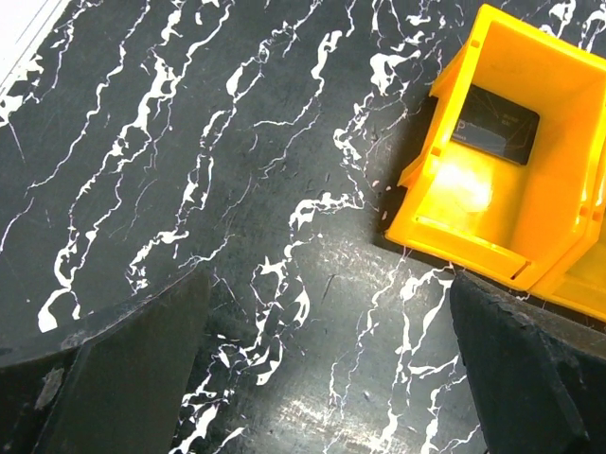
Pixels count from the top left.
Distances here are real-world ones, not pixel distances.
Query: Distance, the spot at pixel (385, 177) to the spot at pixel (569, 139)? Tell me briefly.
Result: About 148 millimetres apart.
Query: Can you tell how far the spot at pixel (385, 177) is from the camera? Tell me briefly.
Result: 344 millimetres.
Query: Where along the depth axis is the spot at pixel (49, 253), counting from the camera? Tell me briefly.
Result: About 317 millimetres from the camera.
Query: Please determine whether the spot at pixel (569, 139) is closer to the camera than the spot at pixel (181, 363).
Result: nope
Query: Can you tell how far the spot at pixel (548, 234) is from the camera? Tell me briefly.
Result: It's about 290 millimetres away.
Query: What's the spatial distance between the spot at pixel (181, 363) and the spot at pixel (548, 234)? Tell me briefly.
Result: 276 millimetres or so.
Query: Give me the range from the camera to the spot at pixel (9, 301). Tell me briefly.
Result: Around 310 millimetres.
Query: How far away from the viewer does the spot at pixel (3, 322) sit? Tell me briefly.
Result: It's about 307 millimetres away.
